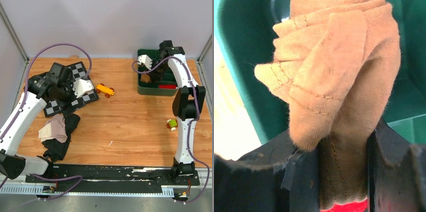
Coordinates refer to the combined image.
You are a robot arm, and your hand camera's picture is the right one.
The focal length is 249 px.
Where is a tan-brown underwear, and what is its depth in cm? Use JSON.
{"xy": [339, 65], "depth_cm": 8.7}
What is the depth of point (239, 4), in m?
0.152
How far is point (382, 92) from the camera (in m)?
0.100
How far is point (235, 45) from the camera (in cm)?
14.2
